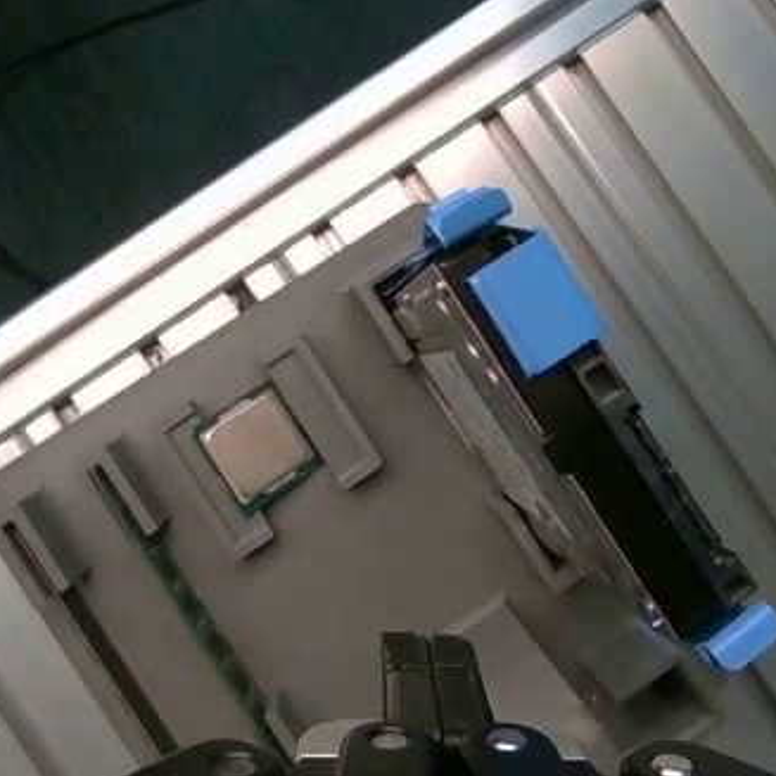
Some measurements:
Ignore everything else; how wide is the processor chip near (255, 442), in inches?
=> 1.2 inches
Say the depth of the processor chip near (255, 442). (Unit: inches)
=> 13.5 inches
